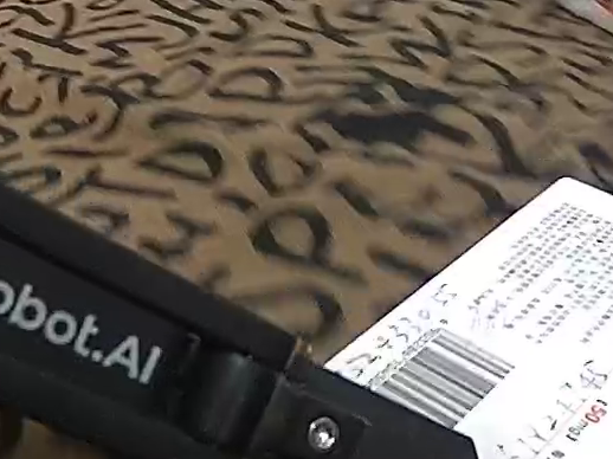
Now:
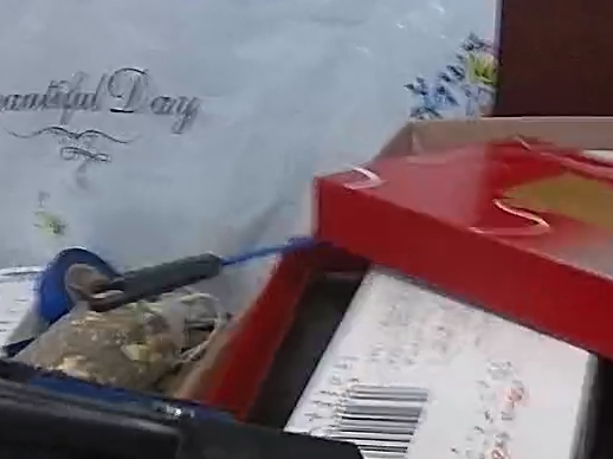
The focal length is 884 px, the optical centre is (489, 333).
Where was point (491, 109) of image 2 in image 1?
out of view
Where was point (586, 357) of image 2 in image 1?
moved
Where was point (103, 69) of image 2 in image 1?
out of view
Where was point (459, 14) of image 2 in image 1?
out of view
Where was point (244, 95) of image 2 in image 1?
out of view
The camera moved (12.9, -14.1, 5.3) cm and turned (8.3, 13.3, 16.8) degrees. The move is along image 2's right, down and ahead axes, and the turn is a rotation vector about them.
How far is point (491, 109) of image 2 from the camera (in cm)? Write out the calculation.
Match in image 1: out of view, so can't triangulate
Estimated depth ~ 40.4 cm
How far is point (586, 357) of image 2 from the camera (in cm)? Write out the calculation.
Match in image 1: it moved, so can't triangulate
Estimated depth ~ 20.8 cm
